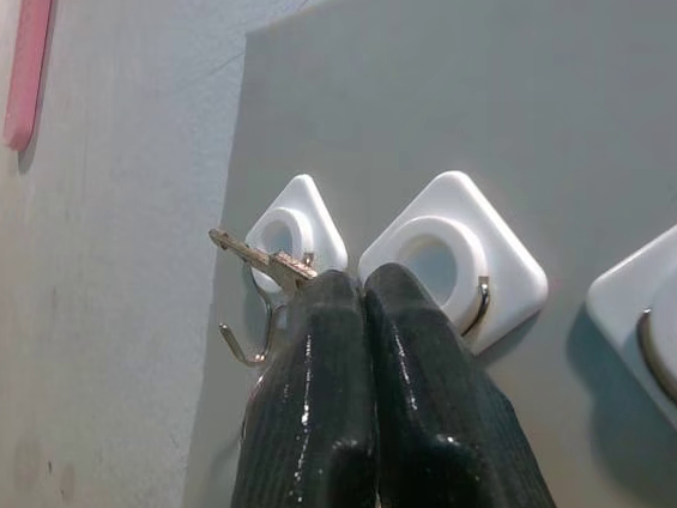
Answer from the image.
Tell me the distance from the camera to the keys at (259, 258). roughly 15.3 cm
what is distance of the spot at pixel (157, 405) to the camera roughly 22.2 cm
depth from camera for the spot at pixel (52, 23) roughly 43.9 cm
how far away is the spot at pixel (165, 92) from the camera in this shot roughly 25.3 cm
As seen in the photo, which lies farther from the camera: the spot at pixel (92, 251) or the spot at pixel (536, 258)? the spot at pixel (92, 251)
How far from the camera would you say the spot at pixel (171, 469) is? roughly 20.8 cm
